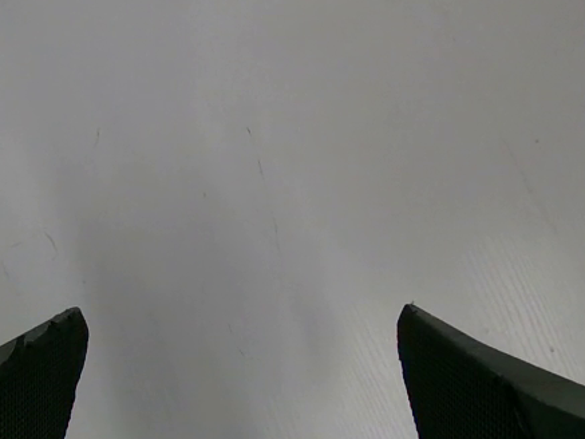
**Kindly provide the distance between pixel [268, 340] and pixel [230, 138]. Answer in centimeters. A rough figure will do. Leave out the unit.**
15

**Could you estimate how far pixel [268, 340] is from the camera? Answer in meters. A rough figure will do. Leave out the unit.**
0.35

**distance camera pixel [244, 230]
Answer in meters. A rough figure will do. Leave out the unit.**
0.37

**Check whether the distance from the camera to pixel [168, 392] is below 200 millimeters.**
no

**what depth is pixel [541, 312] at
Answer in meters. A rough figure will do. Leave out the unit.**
0.36

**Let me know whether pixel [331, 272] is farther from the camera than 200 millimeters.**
yes

